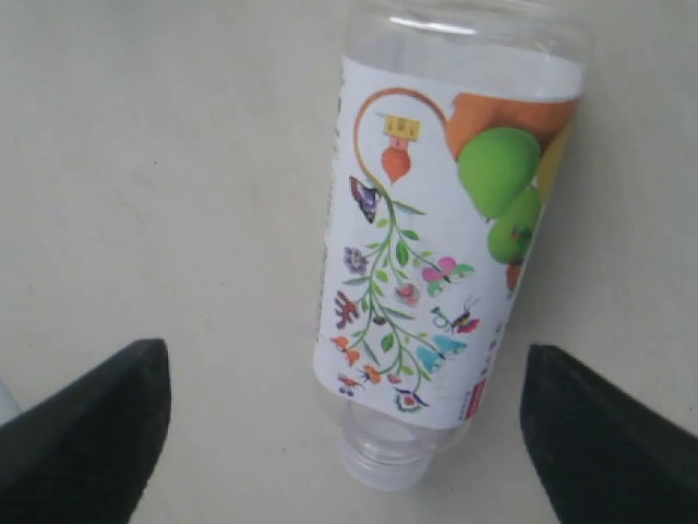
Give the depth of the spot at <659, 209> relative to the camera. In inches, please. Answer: Close to 7.0 inches.
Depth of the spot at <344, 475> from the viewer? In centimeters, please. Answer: The camera is 30.0 centimeters from the spot at <344, 475>.
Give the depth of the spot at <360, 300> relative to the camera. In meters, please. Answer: It's 0.163 meters away.
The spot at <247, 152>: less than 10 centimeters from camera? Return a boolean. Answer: False
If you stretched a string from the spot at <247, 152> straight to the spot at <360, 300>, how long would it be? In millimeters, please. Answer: Somewhere around 98 millimeters.
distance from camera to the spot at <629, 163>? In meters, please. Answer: 0.176 meters, roughly.
